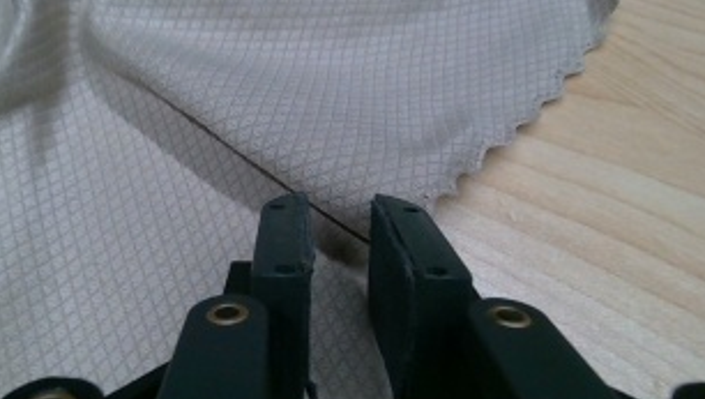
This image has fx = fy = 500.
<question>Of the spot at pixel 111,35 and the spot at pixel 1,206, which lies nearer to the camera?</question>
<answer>spot at pixel 1,206</answer>
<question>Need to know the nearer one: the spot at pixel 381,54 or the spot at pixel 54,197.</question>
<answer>spot at pixel 54,197</answer>
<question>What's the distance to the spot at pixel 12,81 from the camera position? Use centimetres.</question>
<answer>11.5</answer>
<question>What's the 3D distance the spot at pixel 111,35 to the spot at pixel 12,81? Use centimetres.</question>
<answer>2.7</answer>
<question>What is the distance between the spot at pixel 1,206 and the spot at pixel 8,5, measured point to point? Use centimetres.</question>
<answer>6.9</answer>
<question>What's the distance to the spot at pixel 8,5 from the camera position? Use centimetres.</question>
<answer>13.0</answer>
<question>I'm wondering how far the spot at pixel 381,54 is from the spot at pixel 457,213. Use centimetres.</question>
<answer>5.3</answer>
